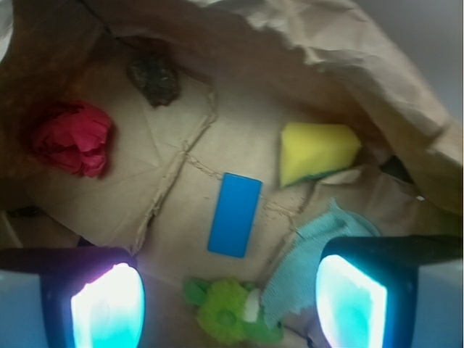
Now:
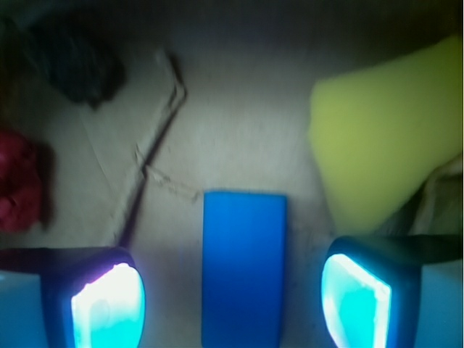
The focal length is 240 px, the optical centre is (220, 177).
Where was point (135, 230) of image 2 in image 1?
[173, 186]
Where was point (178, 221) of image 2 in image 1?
[200, 185]
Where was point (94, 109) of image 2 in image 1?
[154, 108]
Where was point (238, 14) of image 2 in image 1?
[254, 83]
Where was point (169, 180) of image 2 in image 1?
[198, 162]
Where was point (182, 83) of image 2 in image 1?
[215, 111]
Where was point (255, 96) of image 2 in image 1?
[253, 129]
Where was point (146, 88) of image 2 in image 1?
[192, 106]
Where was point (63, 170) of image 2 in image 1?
[124, 141]
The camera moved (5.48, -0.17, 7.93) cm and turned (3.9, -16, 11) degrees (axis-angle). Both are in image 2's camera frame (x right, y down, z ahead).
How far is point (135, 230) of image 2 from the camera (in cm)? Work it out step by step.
Same point in image 1: (173, 186)
Lens distortion: small
Without the rotation = (173, 186) rotated by (-3.9, 16, -11) degrees = (244, 205)
Shift in x = 244 - 135 = 109 px
Pixels from centre = 244 - 220 = 24 px
Depth = (focal length × move right - pixels from centre × move ahead) / shift = (240 × 5.48 - 24 × 7.93) / 109 = (1315.2 - 190.32) / 109 = 1124.88 / 109 = 10.3 cm
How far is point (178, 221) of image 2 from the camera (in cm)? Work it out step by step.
Same point in image 1: (200, 185)
Lens distortion: small
Without the rotation = (200, 185) rotated by (-3.9, 16, -11) degrees = (271, 199)
Shift in x = 271 - 178 = 93 px
Pixels from centre = 271 - 220 = 51 px
Depth = (focal length × move right - pixels from centre × move ahead) / shift = (240 × 5.48 - 51 × 7.93) / 93 = (1315.2 - 404.43) / 93 = 910.77 / 93 = 9.8 cm
